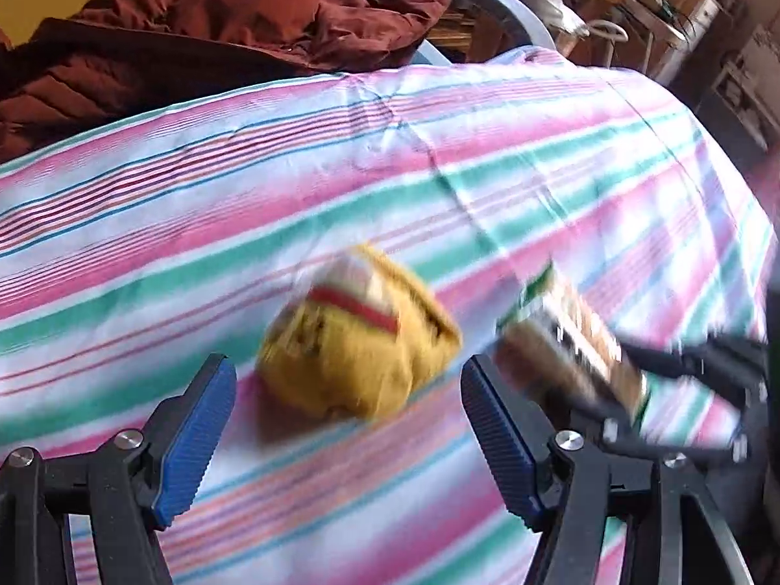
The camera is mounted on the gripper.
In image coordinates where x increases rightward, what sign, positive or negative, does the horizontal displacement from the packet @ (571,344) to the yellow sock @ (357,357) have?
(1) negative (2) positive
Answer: 1
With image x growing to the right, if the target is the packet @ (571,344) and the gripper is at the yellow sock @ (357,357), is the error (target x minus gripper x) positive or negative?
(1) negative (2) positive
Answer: 2
